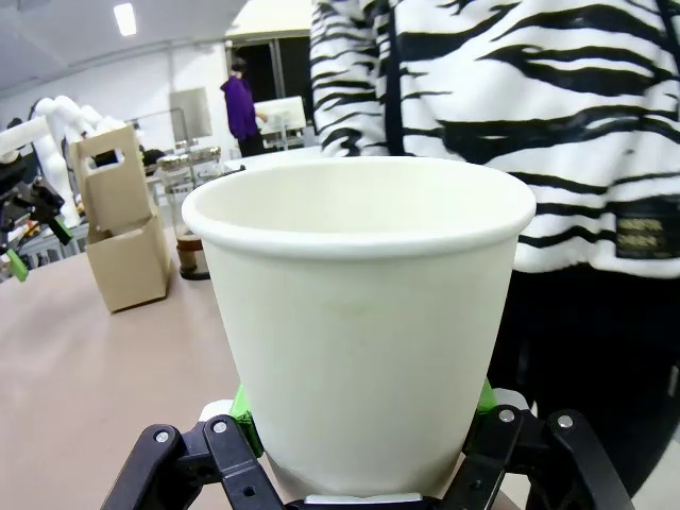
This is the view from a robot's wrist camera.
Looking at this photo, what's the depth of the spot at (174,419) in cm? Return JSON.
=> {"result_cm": 26.0}
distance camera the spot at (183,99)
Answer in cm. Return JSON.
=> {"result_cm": 534.8}
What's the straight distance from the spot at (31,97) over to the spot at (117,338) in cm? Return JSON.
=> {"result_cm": 663.6}
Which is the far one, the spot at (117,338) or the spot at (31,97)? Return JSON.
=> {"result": "spot at (31,97)"}
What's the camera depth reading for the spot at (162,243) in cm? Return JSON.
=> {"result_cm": 53.4}
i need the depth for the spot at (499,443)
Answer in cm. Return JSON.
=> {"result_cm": 8.5}
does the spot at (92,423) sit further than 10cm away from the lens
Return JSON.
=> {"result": true}
